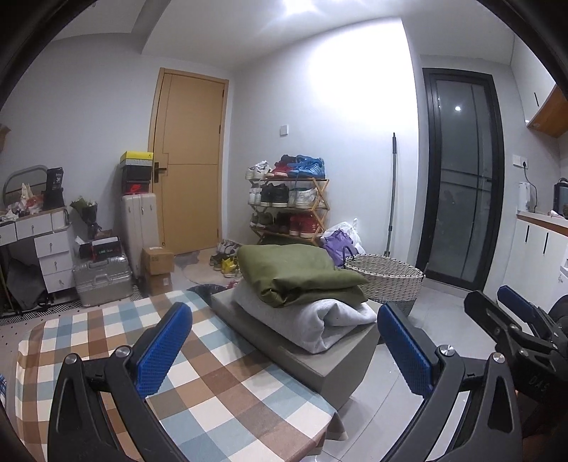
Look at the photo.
How far is pixel column 134, row 268 from me, looking through this camera? Answer in m. Number only.

1.35

At which pixel can you see a woven laundry basket, and how far away, in m?

column 385, row 281, 0.98 metres

How far apart, point to point, are pixel column 145, row 87 and pixel column 182, row 264? Answer in m. Number only.

1.79

Locate the shoe rack and estimate the distance from the camera (m).

column 288, row 206, 1.47 metres

